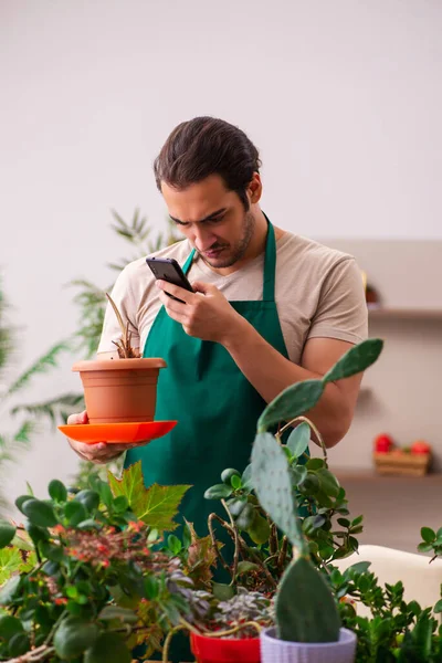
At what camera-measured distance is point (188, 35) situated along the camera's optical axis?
14.9 feet

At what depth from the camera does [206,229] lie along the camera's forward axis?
1.68 meters

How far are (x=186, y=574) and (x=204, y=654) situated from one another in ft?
0.59

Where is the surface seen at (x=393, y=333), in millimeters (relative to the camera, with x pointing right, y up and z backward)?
(852, -8, -4238)

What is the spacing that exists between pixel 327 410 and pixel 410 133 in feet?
9.69

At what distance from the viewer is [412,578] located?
204cm

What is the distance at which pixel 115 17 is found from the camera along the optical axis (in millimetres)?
4566

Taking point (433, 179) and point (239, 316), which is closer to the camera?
point (239, 316)

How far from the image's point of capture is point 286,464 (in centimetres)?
72

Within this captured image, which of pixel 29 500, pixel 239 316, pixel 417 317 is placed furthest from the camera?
pixel 417 317

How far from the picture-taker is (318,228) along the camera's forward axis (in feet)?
14.4

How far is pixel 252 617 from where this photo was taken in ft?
2.90

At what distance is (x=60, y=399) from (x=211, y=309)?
2970mm

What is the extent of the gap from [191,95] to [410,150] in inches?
46.2

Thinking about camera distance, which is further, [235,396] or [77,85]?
[77,85]

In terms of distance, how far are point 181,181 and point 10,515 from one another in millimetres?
3291

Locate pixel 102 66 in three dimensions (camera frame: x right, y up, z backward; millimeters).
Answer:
(-634, 1413, -4594)

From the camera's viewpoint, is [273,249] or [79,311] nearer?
[273,249]

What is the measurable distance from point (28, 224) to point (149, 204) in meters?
0.67

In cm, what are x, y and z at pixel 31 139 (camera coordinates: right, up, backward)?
(-102, 103, -463)

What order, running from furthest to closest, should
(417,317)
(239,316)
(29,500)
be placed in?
1. (417,317)
2. (239,316)
3. (29,500)

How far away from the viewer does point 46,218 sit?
462 centimetres

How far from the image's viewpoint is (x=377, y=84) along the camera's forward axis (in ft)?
14.3
